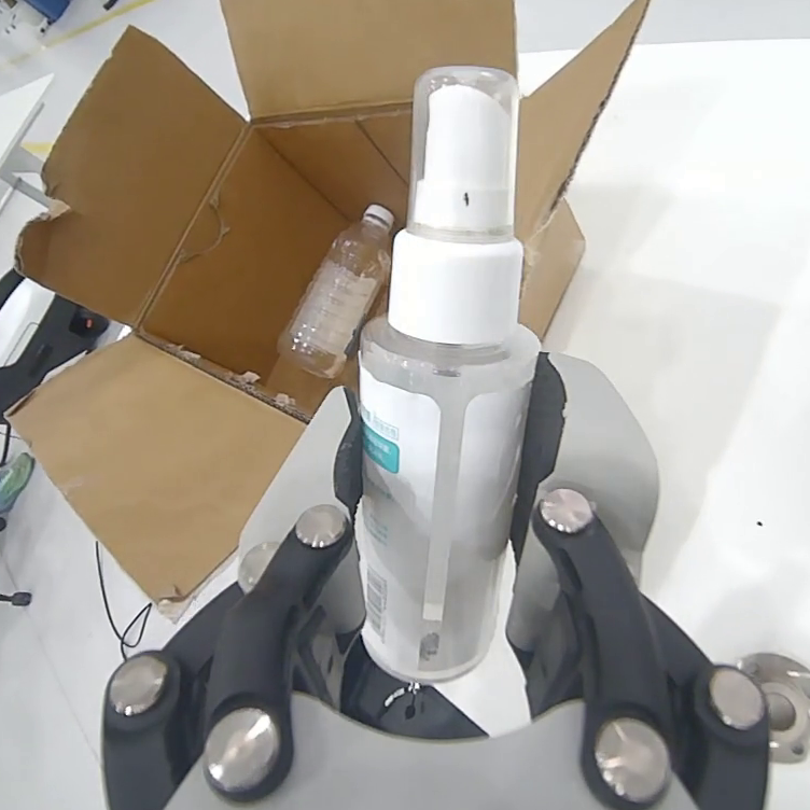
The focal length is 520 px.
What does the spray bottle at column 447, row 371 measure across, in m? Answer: 0.034
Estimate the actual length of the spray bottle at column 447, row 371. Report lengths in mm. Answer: 133
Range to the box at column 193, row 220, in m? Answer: 0.479
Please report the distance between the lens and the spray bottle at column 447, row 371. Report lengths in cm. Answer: 9.5
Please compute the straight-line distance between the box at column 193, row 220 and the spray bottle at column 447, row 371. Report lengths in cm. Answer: 48.0
